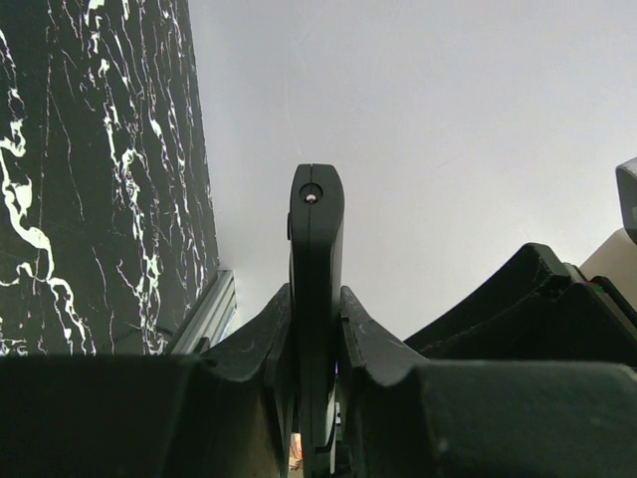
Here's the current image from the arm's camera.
pixel (172, 283)/pixel (539, 66) farther from lens: pixel (539, 66)
Euclidean pixel (396, 156)–pixel (140, 225) (centimeters): 45.3
measured depth of pixel (523, 296) (centimeters): 15.8
camera range to pixel (396, 156) (centimeters): 68.3
line length pixel (129, 338) to pixel (378, 123) (centimeters): 50.7
